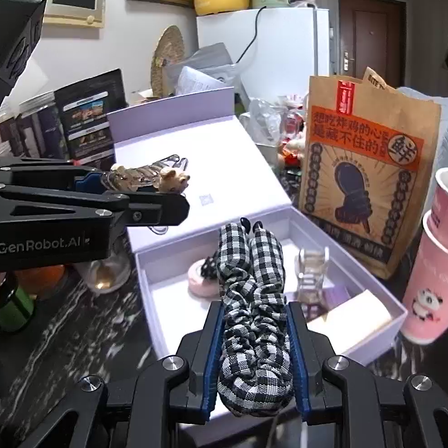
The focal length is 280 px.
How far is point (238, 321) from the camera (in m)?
0.11
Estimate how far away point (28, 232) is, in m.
0.07
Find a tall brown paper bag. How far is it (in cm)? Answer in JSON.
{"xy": [370, 138], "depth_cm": 27.3}
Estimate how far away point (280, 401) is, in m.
0.08
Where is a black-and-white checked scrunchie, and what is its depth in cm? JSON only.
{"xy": [254, 378], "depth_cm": 8.7}
